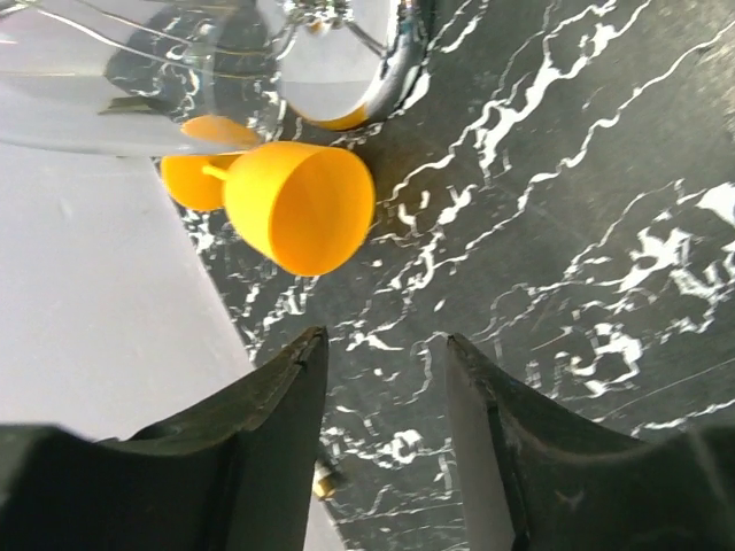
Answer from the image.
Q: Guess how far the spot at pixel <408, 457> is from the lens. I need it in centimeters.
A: Approx. 39.2 centimeters
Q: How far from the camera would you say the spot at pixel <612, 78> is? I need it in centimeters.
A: Approx. 21.3 centimeters
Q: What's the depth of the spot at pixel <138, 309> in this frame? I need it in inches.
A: Approx. 21.0 inches
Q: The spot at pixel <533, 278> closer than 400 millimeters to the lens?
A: Yes
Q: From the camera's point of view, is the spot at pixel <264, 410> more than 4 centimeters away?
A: Yes
